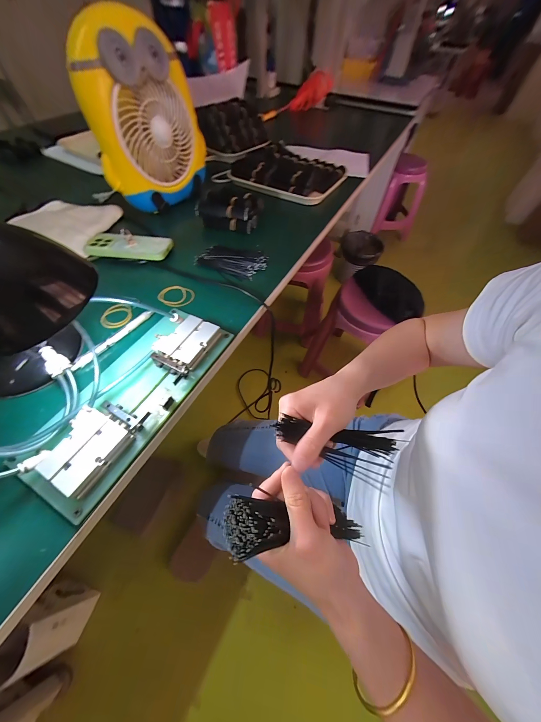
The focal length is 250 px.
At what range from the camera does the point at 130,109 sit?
46.2 cm

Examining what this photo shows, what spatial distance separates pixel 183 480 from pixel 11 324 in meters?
0.91

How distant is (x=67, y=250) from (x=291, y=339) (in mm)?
1120

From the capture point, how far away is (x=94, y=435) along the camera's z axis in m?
0.27

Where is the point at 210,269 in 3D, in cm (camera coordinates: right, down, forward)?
(-11.7, -17.9, 48.1)

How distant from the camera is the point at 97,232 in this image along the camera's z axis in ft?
1.66

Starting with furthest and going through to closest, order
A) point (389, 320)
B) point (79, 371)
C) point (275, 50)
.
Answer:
point (275, 50) → point (389, 320) → point (79, 371)

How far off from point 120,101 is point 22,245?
467mm

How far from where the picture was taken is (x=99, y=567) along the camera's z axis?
2.539 ft

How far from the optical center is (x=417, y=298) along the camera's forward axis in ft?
2.65

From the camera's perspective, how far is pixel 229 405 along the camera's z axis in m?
1.11

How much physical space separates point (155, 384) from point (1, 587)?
22.3 cm

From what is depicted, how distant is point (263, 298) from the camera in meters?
0.43

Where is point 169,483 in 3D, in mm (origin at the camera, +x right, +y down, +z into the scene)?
(-377, 456, 915)

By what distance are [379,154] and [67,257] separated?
1938 millimetres

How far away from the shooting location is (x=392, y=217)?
6.405 ft

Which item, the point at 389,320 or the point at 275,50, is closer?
the point at 389,320

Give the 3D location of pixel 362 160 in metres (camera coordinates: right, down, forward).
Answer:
(0.323, -0.704, 0.864)

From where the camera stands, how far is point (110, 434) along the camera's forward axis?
273mm

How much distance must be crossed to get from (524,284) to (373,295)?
0.61m

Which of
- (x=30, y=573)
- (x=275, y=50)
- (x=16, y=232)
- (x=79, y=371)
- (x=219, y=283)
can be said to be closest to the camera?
(x=16, y=232)

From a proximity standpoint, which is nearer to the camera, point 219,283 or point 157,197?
point 219,283
